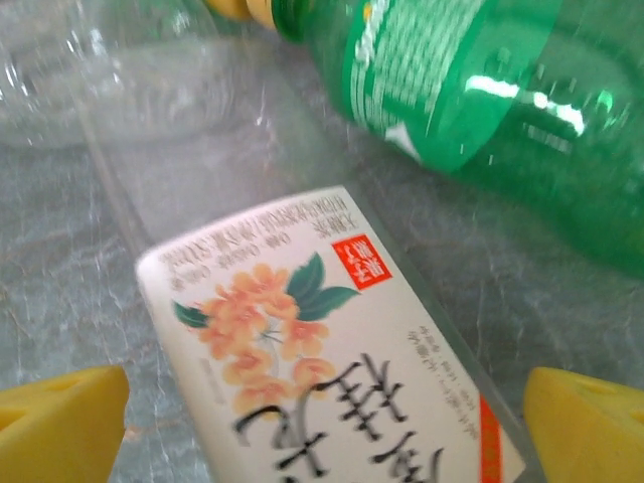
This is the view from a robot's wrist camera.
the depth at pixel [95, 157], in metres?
approximately 0.21 m
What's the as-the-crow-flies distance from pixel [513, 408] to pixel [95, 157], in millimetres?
approximately 228 mm
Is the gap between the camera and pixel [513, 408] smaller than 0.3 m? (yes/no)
yes
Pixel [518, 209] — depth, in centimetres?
approximately 13 cm
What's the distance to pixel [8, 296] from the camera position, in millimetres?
approximately 222 mm
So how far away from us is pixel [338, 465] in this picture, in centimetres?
approximately 8 cm
